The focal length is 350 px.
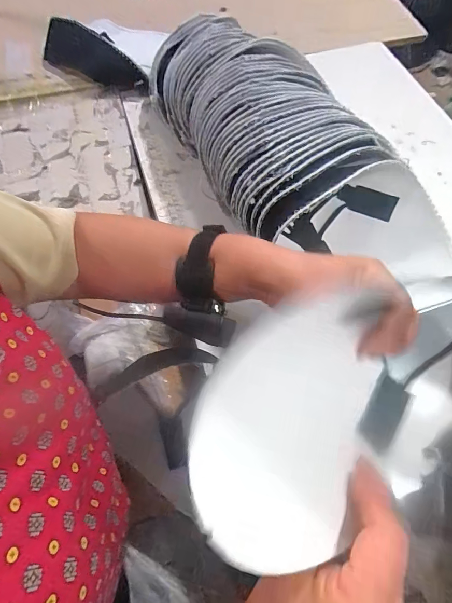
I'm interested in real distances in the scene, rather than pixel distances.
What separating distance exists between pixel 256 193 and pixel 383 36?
1.987ft

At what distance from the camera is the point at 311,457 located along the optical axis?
8.32 inches

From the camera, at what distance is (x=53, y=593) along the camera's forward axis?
0.656 feet

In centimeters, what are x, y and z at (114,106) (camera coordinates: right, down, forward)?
(-19.2, -33.5, 60.2)

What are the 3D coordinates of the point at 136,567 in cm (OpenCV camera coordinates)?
(-9.5, 28.3, 37.2)

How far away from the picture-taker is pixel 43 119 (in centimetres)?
59.2

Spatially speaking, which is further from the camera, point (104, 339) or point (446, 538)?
point (104, 339)

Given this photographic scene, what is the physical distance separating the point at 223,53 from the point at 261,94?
106mm

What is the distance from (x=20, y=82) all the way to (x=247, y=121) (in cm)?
46.7

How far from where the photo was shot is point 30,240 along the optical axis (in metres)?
0.291

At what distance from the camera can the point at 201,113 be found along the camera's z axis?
0.452m

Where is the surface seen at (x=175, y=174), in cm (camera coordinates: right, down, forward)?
(-7.8, -19.7, 54.2)

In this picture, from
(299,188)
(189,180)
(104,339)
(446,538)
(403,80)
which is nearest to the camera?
(446,538)

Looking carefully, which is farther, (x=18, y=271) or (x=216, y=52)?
(x=216, y=52)

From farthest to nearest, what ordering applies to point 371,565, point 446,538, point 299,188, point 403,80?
point 403,80
point 299,188
point 446,538
point 371,565

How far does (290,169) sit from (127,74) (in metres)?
0.413

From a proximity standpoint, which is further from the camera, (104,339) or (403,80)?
(403,80)

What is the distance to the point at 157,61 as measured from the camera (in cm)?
54.6

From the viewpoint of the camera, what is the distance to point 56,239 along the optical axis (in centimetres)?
32.0

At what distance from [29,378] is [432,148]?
634 mm

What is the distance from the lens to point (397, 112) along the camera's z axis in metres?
0.604

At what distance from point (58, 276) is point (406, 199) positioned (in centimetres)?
40.0

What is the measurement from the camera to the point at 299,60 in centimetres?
49.7
